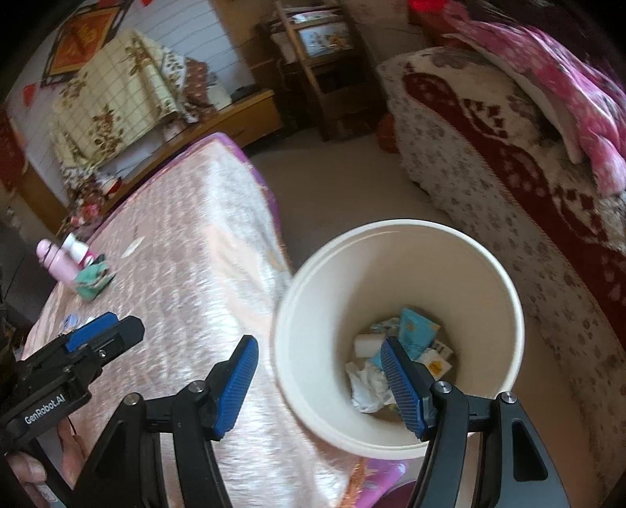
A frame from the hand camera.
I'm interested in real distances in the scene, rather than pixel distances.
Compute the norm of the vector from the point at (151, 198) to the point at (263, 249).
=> 327 millimetres
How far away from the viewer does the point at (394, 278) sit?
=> 353 millimetres
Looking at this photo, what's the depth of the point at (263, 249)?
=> 396 millimetres
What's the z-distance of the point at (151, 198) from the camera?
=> 440 millimetres
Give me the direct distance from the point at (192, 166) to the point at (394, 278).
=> 472 millimetres
